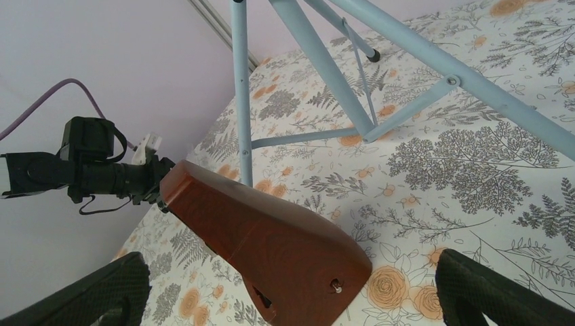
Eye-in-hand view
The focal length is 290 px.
What advance is still needed to bring the fingertips level with the blue pole at (504,100) (centimetres)?
Approximately 12.7 centimetres.
Give the lateral move that would center the gripper on the blue pole at (504,100). Measure in centimetres.
14.0 centimetres right.
how far is the blue pole at (504,100) off the gripper line vertically in the hand cam
Measure in centimetres.
2.8 centimetres up.
